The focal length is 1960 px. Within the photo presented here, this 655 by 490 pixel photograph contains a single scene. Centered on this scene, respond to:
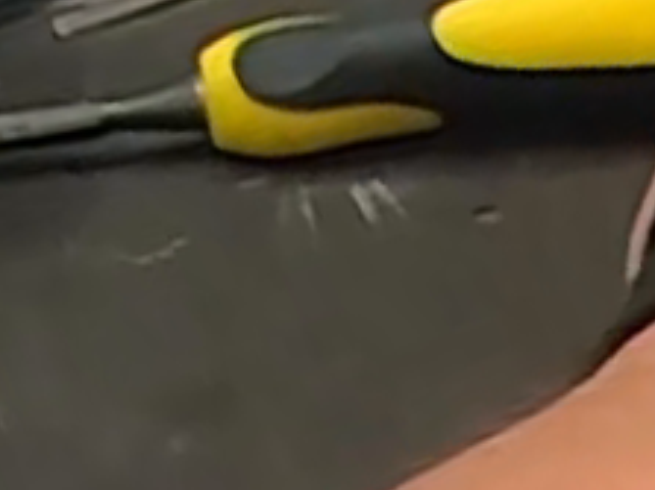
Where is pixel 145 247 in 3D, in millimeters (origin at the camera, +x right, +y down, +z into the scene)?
(-36, 1, 394)

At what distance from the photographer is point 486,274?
15.31 inches

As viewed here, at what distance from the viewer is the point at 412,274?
389 millimetres

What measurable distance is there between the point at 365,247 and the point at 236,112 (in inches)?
1.68

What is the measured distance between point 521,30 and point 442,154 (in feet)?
0.100

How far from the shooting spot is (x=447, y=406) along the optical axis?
35.4 cm

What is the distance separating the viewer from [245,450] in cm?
34.3

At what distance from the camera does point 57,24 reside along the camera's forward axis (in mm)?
476

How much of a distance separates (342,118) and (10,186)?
7.1 cm

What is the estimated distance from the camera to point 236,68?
0.406 metres

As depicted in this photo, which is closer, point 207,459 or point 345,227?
point 207,459

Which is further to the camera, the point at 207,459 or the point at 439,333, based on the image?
the point at 439,333

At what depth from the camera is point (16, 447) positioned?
0.340 metres

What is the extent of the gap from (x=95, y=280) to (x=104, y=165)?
42mm

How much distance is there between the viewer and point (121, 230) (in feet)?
1.308

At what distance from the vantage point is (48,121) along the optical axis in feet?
1.362

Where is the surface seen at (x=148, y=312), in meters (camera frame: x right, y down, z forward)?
(-0.034, 0.013, 0.375)

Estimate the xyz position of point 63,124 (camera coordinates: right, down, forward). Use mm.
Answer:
(-55, -25, 416)

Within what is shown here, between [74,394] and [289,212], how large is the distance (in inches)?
2.73
